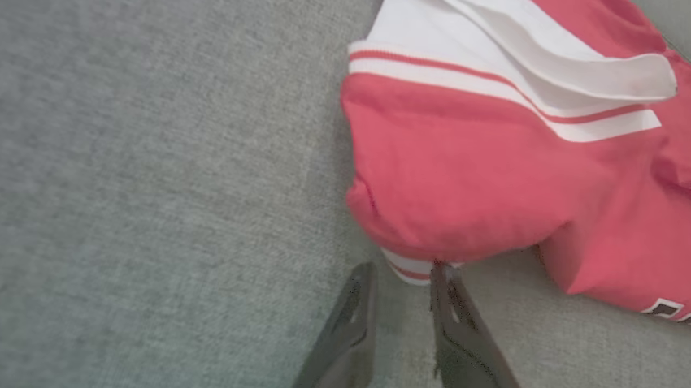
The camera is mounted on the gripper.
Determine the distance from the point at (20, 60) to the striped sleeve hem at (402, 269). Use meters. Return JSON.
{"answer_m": 0.102}

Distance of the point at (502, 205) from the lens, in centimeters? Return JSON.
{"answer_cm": 9.9}

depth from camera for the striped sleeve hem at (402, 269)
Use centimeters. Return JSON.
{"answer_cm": 10.5}

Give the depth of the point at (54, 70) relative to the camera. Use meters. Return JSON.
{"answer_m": 0.103}

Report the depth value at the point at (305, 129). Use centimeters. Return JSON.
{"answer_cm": 12.1}

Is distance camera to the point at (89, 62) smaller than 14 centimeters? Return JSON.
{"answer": true}

